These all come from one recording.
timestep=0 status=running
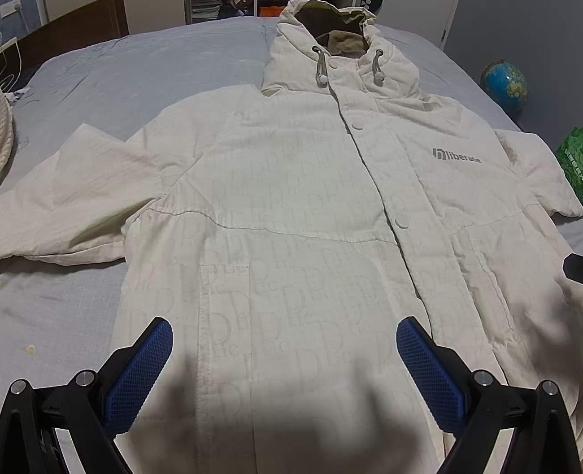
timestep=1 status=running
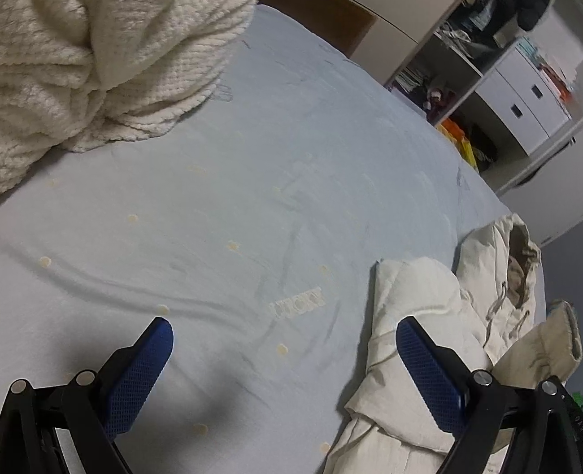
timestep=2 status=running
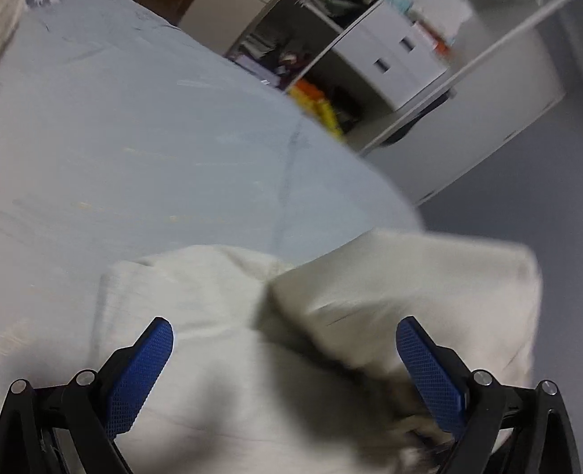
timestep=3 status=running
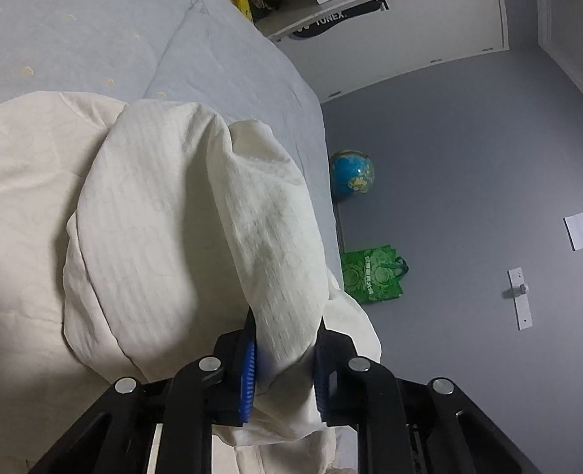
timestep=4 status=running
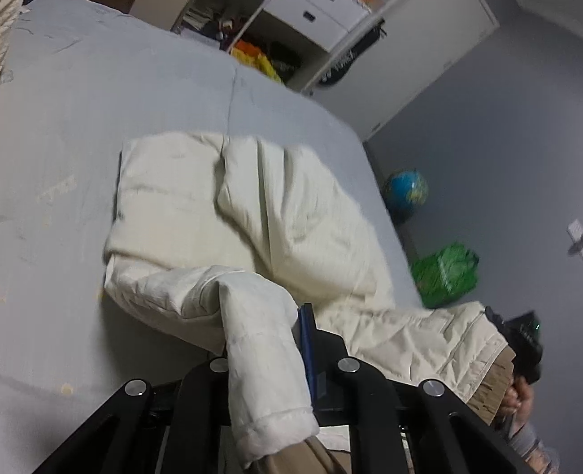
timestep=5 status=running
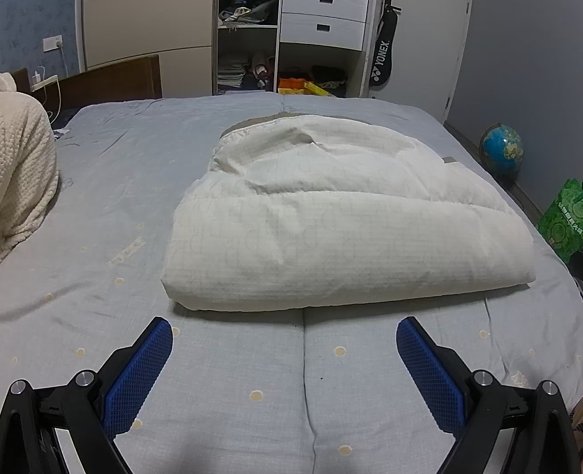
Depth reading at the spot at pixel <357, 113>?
roughly 33.9 inches
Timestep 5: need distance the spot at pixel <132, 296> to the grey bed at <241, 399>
roughly 7.2 inches
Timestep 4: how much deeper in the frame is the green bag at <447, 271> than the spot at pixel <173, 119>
roughly 36.2 inches
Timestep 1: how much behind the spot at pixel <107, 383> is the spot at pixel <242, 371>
roughly 6.9 inches
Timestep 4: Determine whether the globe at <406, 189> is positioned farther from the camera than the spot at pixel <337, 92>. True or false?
false
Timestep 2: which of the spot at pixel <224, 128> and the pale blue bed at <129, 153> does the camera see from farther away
the spot at pixel <224, 128>
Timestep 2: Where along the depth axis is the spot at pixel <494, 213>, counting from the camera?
roughly 64.1 inches
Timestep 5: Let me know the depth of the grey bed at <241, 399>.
roughly 9.0 inches
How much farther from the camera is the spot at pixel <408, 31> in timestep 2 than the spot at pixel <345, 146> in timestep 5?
25.4 inches
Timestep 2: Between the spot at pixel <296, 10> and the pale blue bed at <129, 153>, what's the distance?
roughly 58.4 inches
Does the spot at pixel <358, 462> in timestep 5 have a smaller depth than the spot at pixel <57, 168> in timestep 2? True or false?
true
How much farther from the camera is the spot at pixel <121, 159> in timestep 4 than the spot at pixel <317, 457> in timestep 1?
5.6 inches
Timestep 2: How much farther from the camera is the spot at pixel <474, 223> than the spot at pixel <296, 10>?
roughly 22.4 inches
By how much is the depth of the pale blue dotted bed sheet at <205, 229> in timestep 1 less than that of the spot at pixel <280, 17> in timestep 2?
36.6 inches
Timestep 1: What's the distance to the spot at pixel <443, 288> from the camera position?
roughly 14.8 inches
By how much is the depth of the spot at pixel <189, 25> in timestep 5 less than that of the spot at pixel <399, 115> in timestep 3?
28.4 inches
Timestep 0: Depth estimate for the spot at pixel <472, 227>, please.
roughly 9.9 inches
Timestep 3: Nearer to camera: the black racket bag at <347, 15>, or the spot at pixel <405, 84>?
the black racket bag at <347, 15>
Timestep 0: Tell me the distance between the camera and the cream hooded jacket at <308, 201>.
roughly 10.0 inches
